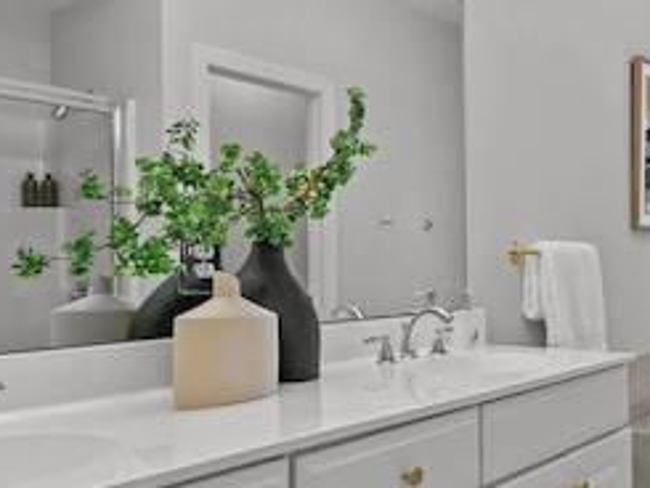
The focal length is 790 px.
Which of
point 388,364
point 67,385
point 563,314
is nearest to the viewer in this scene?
point 67,385

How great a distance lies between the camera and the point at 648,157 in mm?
3126

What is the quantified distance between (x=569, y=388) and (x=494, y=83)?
3.68 ft

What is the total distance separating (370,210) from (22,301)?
2.87 ft

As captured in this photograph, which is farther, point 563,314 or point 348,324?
point 563,314

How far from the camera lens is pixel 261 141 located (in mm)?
1820

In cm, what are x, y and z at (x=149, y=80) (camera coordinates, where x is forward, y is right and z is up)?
(162, -31, 31)

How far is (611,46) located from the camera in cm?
299

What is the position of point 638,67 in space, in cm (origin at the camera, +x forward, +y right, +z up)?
(310, 130, 74)

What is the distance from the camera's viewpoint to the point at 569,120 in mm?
2723

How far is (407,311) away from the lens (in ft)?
6.92

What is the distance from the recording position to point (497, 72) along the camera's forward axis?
243 centimetres

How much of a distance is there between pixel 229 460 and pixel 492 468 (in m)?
0.61

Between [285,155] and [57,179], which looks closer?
[57,179]

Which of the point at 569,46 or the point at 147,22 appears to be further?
the point at 569,46

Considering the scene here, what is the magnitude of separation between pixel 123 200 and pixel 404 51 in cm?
93

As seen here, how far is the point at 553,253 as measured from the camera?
94.4 inches

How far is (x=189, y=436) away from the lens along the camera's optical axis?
114 centimetres

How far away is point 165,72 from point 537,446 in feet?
3.44

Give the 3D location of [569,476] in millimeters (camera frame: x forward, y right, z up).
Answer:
(1627, 532, -507)

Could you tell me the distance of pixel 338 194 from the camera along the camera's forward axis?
1.98 metres

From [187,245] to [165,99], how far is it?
288 mm

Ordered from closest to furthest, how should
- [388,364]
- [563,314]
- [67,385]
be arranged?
[67,385] → [388,364] → [563,314]
